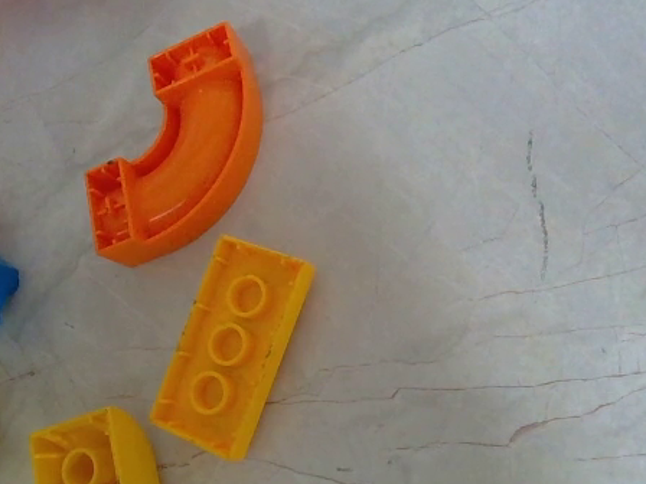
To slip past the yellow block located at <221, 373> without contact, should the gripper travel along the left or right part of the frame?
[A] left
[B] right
[B]
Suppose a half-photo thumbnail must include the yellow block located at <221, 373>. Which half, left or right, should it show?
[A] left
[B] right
[A]
